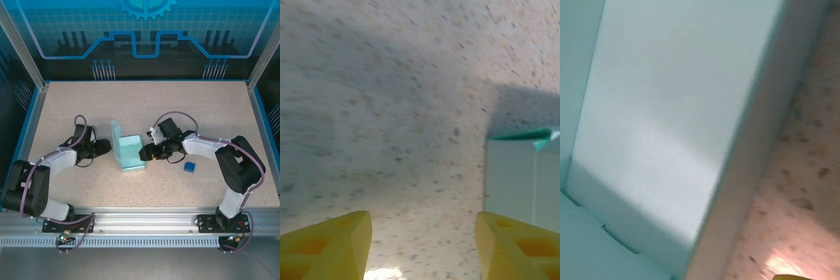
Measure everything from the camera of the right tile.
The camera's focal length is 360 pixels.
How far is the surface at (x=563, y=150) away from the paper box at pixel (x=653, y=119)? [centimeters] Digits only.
5.7
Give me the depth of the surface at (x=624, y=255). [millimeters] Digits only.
155
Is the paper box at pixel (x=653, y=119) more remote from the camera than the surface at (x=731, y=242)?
Yes
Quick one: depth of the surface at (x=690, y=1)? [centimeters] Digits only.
14.1
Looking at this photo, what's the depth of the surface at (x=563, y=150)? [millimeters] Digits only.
177
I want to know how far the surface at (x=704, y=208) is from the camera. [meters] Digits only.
0.140
